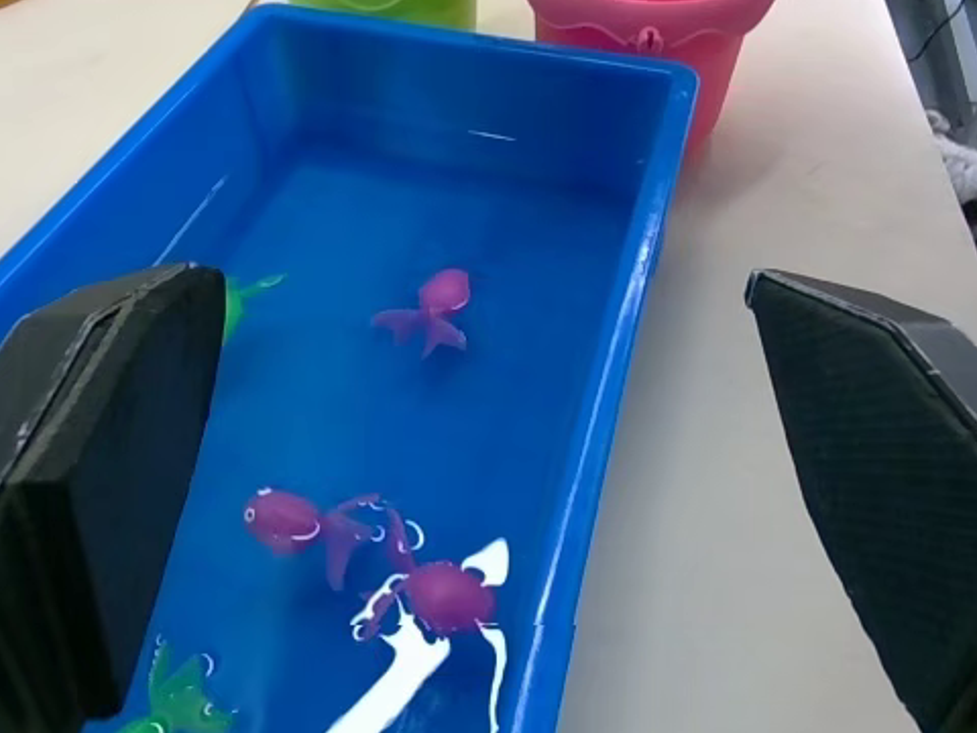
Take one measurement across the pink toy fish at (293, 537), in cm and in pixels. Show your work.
Real size ≈ 3.3 cm
Edge pixels: (253, 535), (365, 543)
Size in pixels = √((365 - 253)² + (543 - 535)²) = 112 px
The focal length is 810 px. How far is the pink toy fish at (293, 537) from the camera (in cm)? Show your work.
Depth = focal length · real size / size in pixels = 810 · 3.3 / 112 = 23.9 cm
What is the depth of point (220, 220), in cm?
33.5
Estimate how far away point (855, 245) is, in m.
0.35
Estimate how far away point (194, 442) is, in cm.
8.6
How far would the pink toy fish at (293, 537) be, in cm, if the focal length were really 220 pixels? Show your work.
Depth = focal length · real size / size in pixels = 220 · 3.3 / 112 = 6.5 cm
